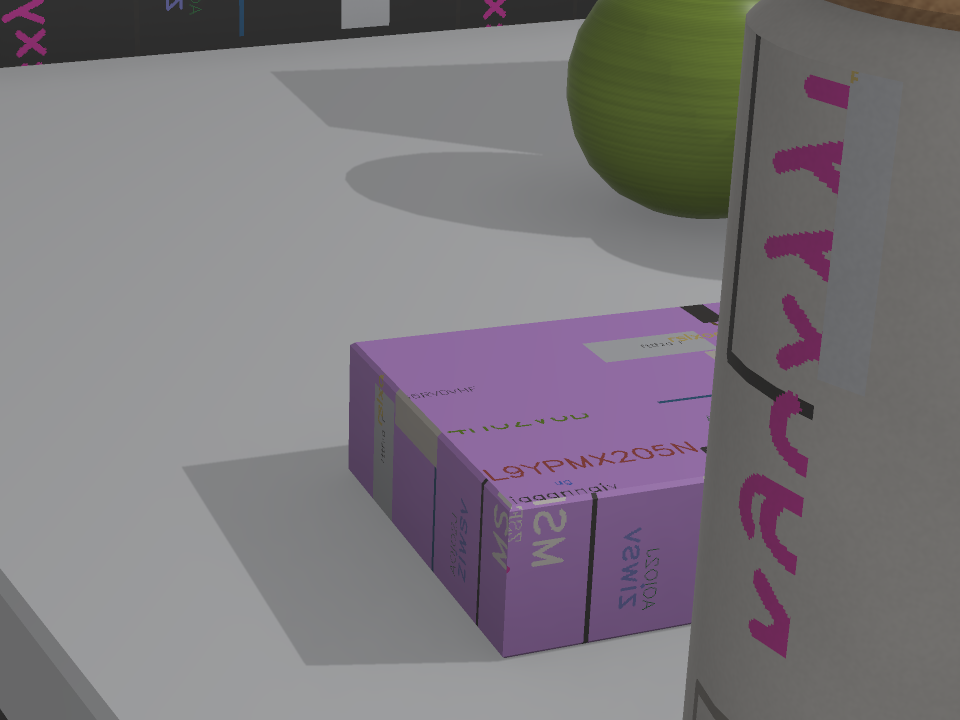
How far back from the lens is the surface at [784, 713]? Give it in millimeters. Roughly is fine.
220 millimeters

How far back from the lens is the surface at [883, 166]? Give it in millimeters. Roughly is fine.
193 millimeters

How far back from the lens is the surface at [747, 121]? Give it in millimeters. Roughly is fine.
214 millimeters

How far back from the lens is the surface at [406, 277]? Give it in millimeters. Roughly is fine.
493 millimeters

